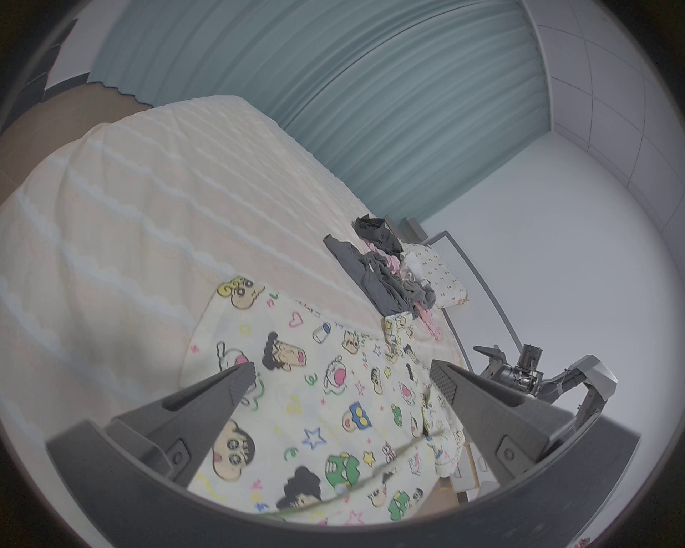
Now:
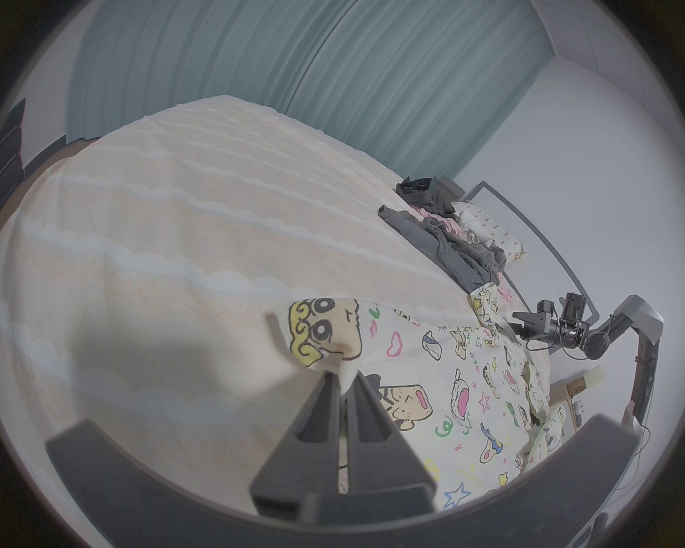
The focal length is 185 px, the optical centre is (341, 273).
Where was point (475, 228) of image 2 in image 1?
[414, 269]
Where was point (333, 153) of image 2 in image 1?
[308, 180]
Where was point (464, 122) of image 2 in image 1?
[442, 176]
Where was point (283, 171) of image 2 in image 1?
[258, 191]
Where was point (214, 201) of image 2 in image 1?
[206, 206]
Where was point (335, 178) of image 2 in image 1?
[299, 204]
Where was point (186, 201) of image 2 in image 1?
[189, 202]
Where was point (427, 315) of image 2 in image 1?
[329, 316]
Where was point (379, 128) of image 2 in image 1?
[364, 164]
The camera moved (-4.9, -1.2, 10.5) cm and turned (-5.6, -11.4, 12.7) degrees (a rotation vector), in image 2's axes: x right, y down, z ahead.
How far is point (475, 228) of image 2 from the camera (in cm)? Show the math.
In image 1: (414, 269)
Lens distortion: too large to triangulate
Depth ≈ 55.7 cm
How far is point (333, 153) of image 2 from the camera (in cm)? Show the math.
In image 1: (308, 180)
Lens distortion: too large to triangulate
Depth ≈ 49.3 cm
